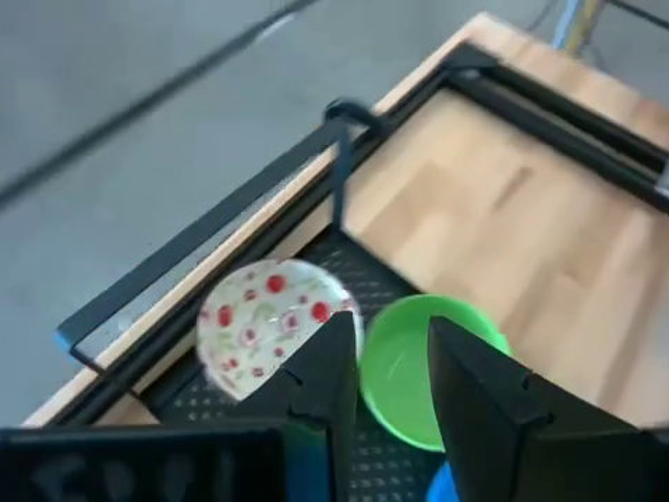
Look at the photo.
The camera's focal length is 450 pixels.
I want to know how far the green bowl at (411, 375) is from the camera. I need it in centimeters.
=> 37.9 cm
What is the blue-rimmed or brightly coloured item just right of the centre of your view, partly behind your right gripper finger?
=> A green bowl
Tell me the distance between the green bowl at (411, 375) and the floral bowl at (262, 324). I need it in centimeters.
=> 13.4 cm
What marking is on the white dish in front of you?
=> Red and pink floral spots
Which one is more distant from the lens: the floral bowl at (262, 324) or the spot at (347, 402)?
=> The floral bowl at (262, 324)
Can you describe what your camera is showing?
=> Your black gripper is above a wooden table where a patterned dish and a green bowl sit in a black rack, with a bit of something blue at the bottom edge.
